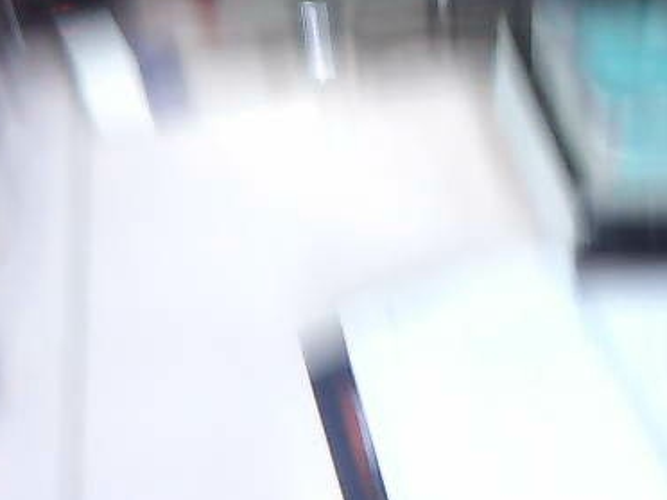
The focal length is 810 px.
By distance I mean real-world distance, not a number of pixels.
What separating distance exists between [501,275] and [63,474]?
299 millimetres

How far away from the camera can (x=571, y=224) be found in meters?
0.545

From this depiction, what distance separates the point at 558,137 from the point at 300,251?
212 mm

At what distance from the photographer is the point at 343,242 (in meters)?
0.554

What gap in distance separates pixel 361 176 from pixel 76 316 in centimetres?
22.3

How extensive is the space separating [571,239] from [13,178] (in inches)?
14.49

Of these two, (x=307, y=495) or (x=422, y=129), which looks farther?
(x=422, y=129)

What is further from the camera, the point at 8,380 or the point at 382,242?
the point at 382,242

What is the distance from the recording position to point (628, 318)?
0.538 meters

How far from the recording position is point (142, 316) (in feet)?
1.605

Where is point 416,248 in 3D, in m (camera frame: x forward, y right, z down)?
(0.562, 0.058, -0.001)

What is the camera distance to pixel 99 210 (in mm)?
535

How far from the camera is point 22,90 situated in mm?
591

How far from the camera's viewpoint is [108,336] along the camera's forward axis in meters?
0.477

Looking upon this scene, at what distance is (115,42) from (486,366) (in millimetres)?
367

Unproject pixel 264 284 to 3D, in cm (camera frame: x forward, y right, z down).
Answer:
(52.0, -4.3, 2.2)

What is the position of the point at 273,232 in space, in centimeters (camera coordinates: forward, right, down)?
(54.9, -4.0, -1.2)

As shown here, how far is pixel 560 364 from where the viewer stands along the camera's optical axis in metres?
0.517

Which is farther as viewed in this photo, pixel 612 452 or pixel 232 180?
pixel 232 180

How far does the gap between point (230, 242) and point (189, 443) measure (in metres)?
0.143

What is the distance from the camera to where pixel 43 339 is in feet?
1.539
